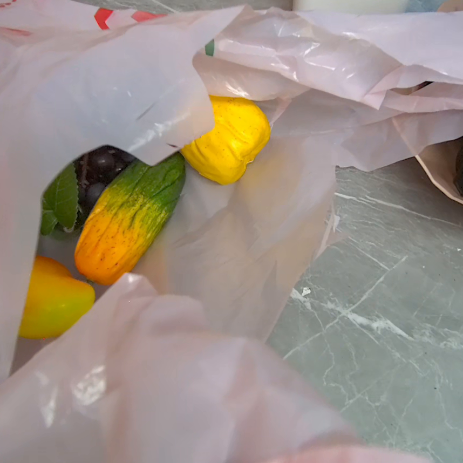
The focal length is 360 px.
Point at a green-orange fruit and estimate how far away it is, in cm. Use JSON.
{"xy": [130, 214], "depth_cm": 26.1}
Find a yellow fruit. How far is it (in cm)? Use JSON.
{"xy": [220, 154], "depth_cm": 28.3}
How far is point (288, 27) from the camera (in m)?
0.198
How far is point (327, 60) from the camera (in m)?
0.203
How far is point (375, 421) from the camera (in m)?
0.249
